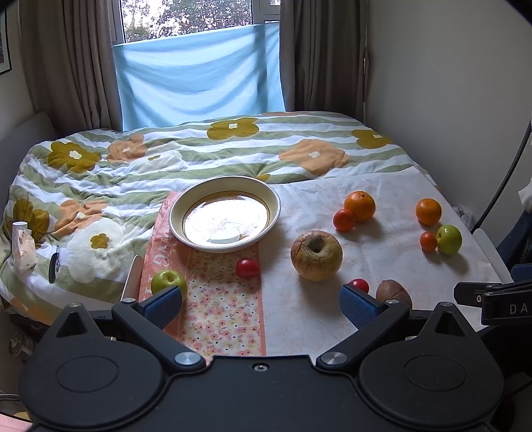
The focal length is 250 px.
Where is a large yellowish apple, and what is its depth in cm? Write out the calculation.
Pixel: (316, 255)
Opposite edges: (293, 266), (341, 246)
Apparent span = √((341 - 293)² + (266 - 246)²) = 52 px
Physical span ≈ 7.1 cm
Distance from the camera = focal length × physical span / apparent span = 250 × 7.1 / 52 = 34.1 cm
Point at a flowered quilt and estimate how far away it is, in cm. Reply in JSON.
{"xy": [205, 153], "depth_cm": 104.0}
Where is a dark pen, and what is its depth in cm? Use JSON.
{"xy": [53, 268], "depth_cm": 60.5}
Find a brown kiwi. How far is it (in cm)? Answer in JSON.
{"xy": [393, 292], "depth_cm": 29.4}
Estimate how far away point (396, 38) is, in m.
0.883
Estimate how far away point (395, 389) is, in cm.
4.4
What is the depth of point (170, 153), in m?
1.044
